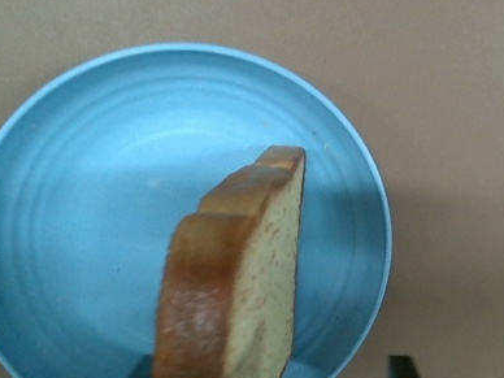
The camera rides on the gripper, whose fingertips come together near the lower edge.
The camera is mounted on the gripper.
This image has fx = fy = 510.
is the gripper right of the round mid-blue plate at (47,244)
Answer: yes
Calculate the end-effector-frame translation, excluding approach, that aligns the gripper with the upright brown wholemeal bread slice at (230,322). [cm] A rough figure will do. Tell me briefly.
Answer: Correction is 1 cm left and 4 cm up.
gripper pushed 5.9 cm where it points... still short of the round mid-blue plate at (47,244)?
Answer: yes
